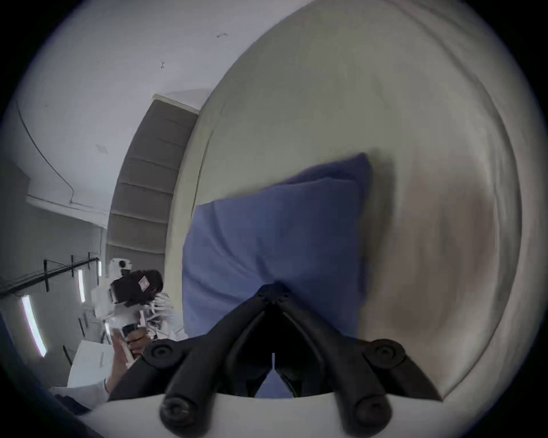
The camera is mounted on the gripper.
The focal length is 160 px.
Q: What depth would a depth sensor at the camera report for point (202, 174) in inches? Number only.
A: 13.7
Q: Out of point (173, 147) and point (401, 141), which is closer in?
A: point (401, 141)
Q: How much is the distance from point (202, 174) to point (400, 170) in inches? Number only.
A: 14.7
Q: How far away from the viewer does point (400, 170) sit in inches? Number only.
A: 2.9
